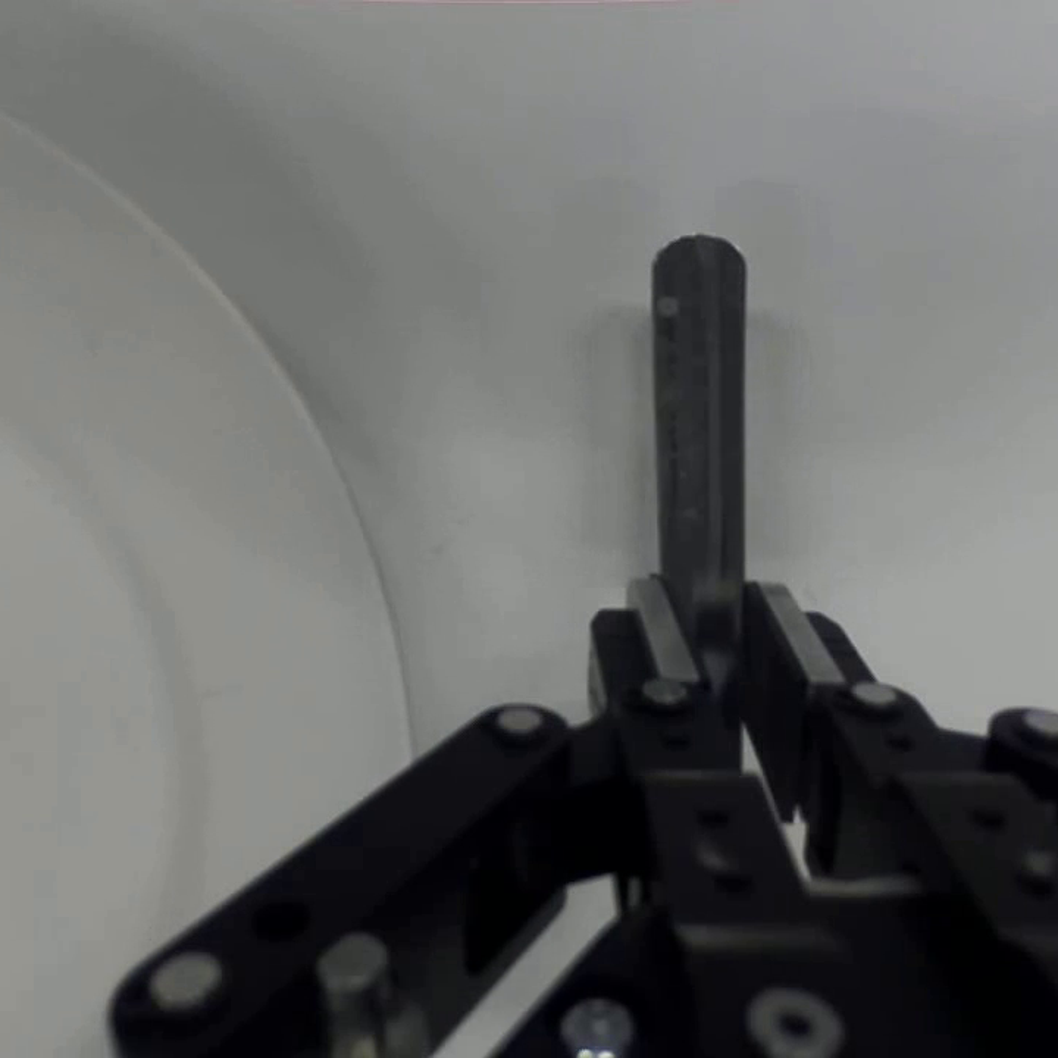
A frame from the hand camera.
depth of the dark handle at pixel (701, 412)
Reply in plain English.
Answer: About 7 inches.
